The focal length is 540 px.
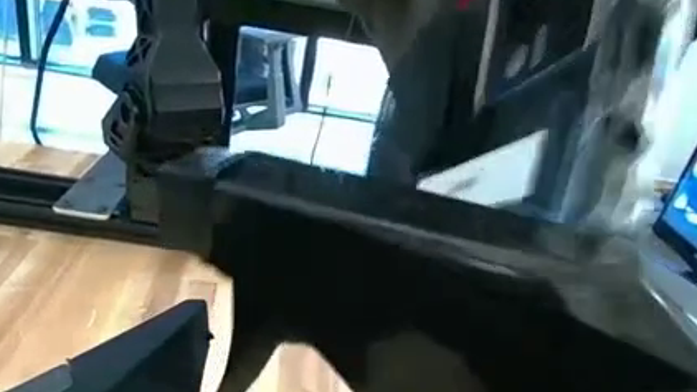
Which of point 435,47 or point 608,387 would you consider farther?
point 435,47

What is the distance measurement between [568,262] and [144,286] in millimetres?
438

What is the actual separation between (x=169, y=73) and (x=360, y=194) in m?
0.387

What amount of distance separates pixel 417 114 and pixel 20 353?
1.091 ft

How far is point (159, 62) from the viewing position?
1.354 ft

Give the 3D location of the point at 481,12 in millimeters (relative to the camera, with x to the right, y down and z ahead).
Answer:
(41, -56, 172)

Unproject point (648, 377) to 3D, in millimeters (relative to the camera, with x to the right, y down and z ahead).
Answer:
(35, 21, 63)

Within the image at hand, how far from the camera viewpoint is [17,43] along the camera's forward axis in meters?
2.493

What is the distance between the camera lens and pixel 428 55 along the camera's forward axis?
0.183m

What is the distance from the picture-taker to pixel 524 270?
0.063 meters

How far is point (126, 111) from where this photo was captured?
439 mm

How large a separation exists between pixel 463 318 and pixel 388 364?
1.4cm

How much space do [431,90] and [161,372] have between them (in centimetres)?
13.8

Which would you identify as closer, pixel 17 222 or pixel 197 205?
pixel 197 205

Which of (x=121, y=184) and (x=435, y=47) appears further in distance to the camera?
(x=121, y=184)

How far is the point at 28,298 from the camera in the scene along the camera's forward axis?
0.403 m

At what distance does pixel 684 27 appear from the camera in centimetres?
9.0

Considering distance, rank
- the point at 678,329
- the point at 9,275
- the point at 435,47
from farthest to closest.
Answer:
the point at 9,275 > the point at 435,47 > the point at 678,329

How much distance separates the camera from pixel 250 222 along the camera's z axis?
0.066m

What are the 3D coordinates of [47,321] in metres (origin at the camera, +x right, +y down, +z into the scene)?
(-0.230, 0.095, 0.385)

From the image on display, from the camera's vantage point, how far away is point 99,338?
384 mm

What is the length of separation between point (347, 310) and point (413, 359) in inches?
0.45

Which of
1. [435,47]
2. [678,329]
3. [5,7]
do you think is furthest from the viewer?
[5,7]
